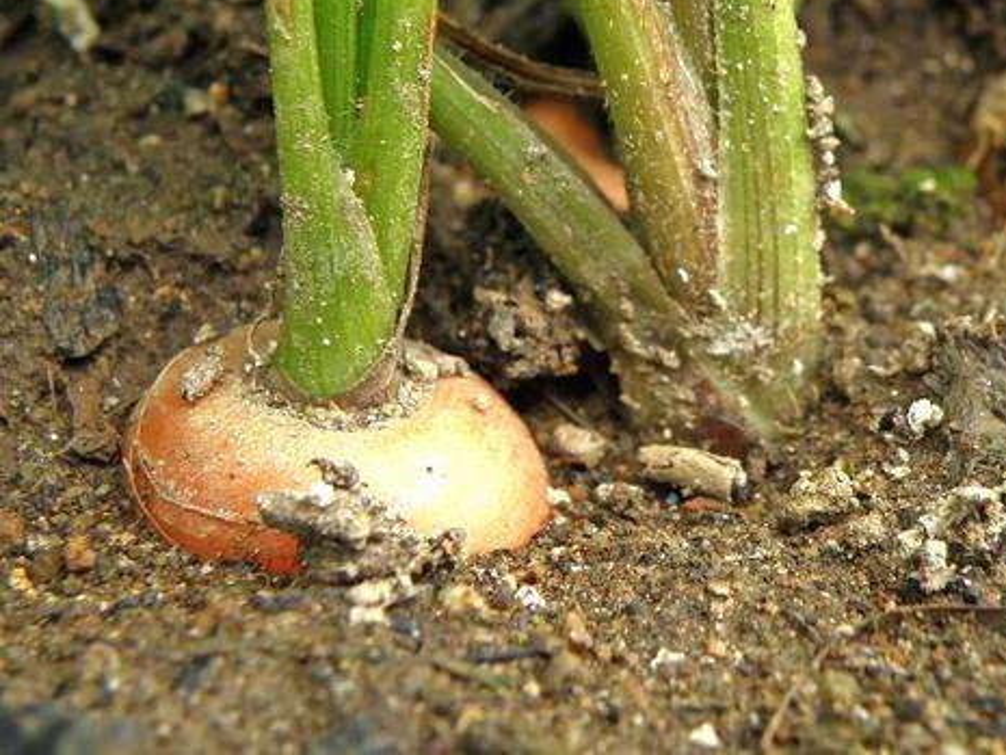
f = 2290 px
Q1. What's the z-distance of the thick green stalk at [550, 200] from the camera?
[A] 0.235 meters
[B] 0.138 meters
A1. [A]

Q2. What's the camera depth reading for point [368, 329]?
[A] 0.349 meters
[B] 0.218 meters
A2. [B]

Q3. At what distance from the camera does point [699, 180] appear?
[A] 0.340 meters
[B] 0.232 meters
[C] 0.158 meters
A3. [B]

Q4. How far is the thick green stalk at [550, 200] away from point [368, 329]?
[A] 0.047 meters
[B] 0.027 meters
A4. [B]

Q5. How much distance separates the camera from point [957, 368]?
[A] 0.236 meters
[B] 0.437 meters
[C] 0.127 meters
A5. [A]

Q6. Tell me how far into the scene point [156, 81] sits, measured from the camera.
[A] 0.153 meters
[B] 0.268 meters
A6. [B]

